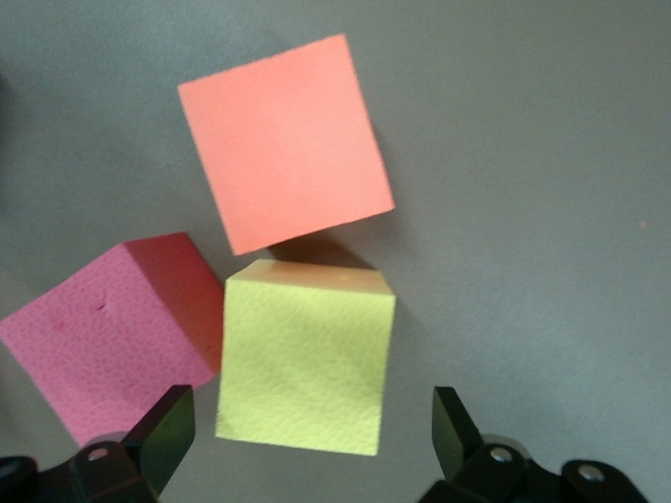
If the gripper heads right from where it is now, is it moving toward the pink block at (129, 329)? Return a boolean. False
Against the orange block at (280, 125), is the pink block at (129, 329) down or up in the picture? Down
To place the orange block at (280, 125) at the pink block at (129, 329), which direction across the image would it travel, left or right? Left
